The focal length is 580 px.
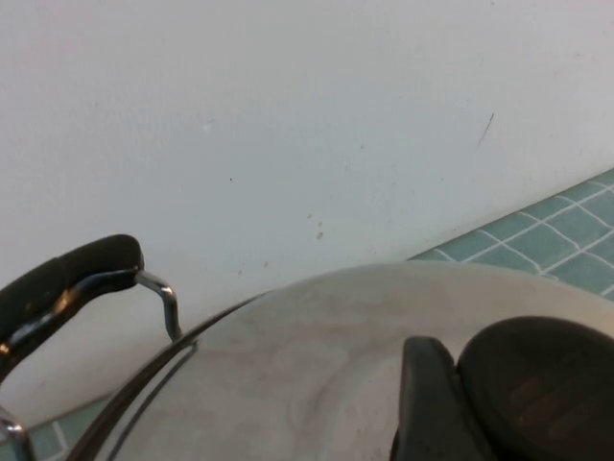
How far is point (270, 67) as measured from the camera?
0.303 m

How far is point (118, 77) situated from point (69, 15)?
33mm

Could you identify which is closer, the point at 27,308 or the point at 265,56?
the point at 27,308

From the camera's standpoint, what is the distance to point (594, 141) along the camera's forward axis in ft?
1.639

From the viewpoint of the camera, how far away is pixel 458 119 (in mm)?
401

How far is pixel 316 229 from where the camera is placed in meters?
0.394

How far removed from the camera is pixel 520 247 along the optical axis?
1.659 feet

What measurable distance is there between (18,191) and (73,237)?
40 mm

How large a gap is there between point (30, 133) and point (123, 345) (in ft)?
0.532

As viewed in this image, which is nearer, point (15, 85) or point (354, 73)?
point (15, 85)

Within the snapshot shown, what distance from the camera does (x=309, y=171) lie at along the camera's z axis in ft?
1.180

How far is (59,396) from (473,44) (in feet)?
1.115

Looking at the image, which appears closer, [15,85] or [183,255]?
[15,85]

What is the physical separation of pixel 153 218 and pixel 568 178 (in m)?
0.371

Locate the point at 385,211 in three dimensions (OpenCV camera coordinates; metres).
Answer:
(0.059, -0.019, 0.416)

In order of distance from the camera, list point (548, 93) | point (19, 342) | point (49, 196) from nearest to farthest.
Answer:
point (19, 342), point (49, 196), point (548, 93)

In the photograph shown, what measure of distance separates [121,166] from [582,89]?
1.159 feet

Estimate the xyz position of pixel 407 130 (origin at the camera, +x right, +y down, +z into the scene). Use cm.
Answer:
(6.8, -7.1, 38.2)

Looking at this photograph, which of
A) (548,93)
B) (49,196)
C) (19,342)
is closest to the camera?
(19,342)

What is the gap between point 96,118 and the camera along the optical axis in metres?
0.268

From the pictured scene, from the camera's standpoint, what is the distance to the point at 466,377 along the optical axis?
0.098m

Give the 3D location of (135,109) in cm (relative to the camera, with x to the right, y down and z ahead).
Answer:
(-7.9, -6.1, 27.6)

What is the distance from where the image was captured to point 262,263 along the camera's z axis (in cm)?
38.6
